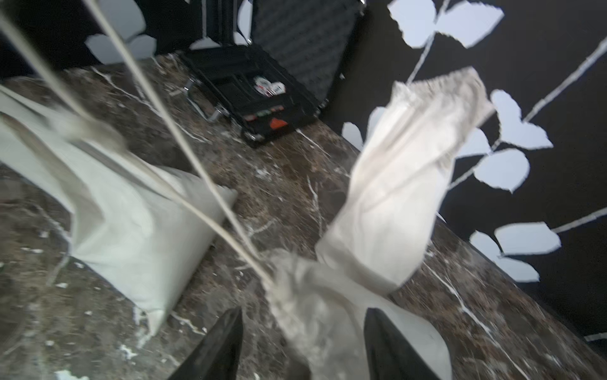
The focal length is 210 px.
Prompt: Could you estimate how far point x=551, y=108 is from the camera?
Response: It's about 13.0 in away.

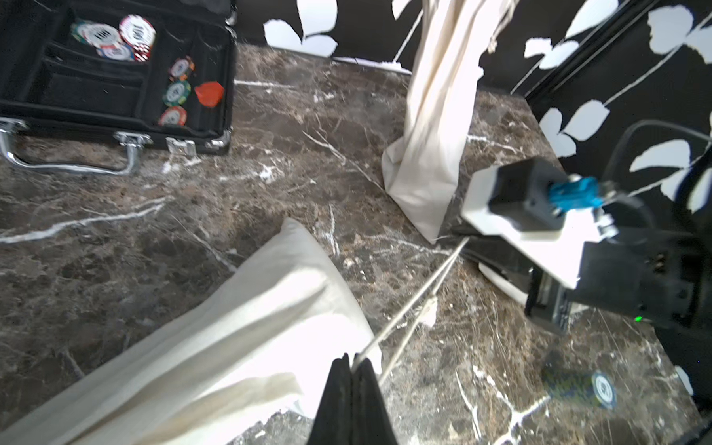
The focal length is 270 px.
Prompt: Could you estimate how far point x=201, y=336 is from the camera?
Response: It's about 6.4 in away.

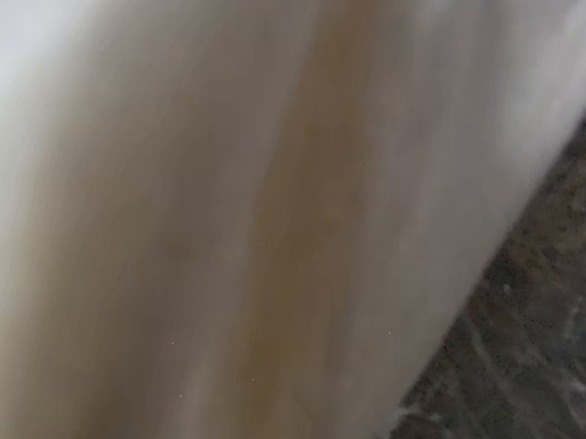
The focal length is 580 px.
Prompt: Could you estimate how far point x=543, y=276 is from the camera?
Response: It's about 5.3 in away.

